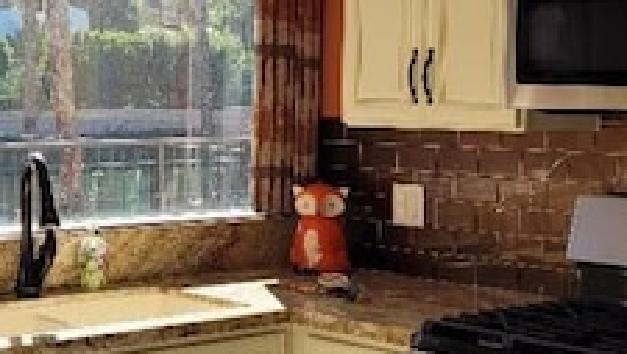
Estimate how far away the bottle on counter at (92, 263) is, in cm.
359.8
